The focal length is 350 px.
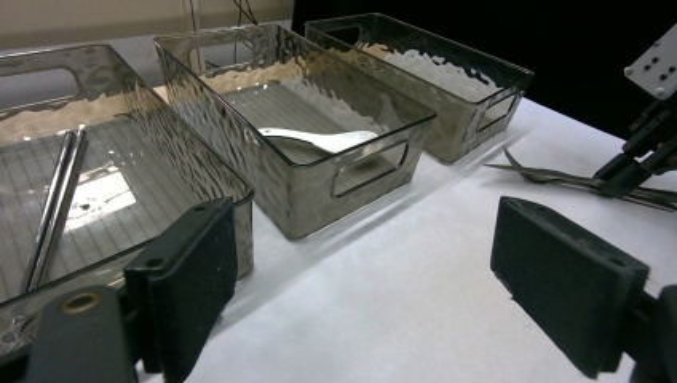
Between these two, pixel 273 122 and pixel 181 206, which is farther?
pixel 273 122

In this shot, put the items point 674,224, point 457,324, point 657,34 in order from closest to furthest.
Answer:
1. point 457,324
2. point 674,224
3. point 657,34

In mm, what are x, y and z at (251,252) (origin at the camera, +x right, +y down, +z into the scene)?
(-59, 42, 236)

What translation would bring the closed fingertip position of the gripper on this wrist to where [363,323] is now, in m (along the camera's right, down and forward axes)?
(0.007, 0.080, 0.118)

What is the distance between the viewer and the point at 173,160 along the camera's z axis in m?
0.306

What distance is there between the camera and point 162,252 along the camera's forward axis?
68 mm

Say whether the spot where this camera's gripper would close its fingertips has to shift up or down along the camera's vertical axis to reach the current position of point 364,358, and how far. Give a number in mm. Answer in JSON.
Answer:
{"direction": "down", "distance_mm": 96}

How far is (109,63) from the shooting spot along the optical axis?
33.3 cm

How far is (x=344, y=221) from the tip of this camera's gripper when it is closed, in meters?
0.188

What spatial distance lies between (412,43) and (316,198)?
1.211 ft

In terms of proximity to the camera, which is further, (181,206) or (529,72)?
(529,72)

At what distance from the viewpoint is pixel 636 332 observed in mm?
60

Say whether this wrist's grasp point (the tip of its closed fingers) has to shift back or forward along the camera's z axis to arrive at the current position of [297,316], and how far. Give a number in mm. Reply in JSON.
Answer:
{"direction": "forward", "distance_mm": 115}

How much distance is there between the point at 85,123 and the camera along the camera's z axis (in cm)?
35.2

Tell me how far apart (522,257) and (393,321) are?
0.168 meters

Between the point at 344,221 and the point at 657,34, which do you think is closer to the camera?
the point at 344,221

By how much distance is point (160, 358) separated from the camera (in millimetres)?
67

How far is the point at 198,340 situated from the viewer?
0.074m

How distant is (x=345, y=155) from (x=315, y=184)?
0.096 ft

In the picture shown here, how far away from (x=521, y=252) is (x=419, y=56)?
49.3 centimetres

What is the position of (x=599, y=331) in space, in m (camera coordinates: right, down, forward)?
(0.048, 0.026, 0.064)

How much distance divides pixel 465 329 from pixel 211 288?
0.680 feet

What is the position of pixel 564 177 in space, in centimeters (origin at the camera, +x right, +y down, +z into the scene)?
(24.5, -1.5, 37.3)

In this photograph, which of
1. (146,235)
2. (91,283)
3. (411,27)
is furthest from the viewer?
(411,27)

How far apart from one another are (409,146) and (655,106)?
25.4 centimetres

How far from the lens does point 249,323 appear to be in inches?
8.73

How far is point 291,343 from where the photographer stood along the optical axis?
0.215 metres
